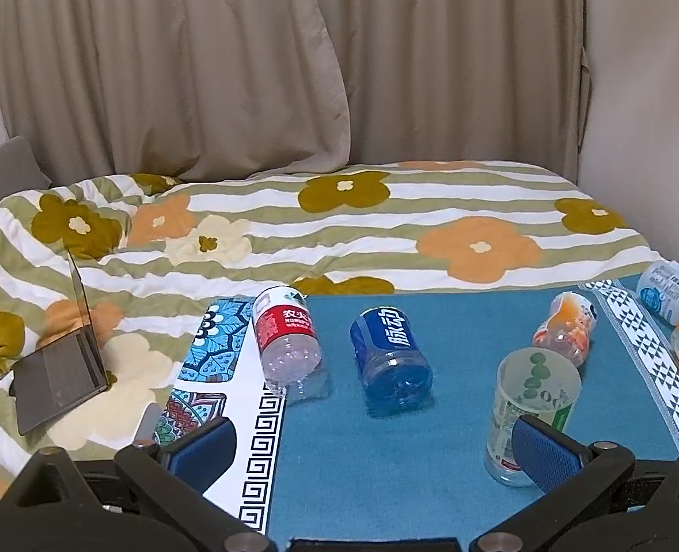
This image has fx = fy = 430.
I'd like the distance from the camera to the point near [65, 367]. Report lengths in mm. 746 millimetres
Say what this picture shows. A robot gripper reaches toward several plastic bottles and a clear cup on a blue cloth, with a flower-patterned bedspread and curtains behind them.
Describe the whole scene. Several plastic bottles and a clear cup with green markings sit on a blue cloth with patterned borders, with the two dark fingers of a gripper in the foreground. Around the cloth is a bedspread with green and white stripes and large flowers, and a dark, folded, panel-like object stands on it at the left. Brownish-grey curtains hang across the back.
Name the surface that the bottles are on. They are on a blue cloth with patterned white borders.
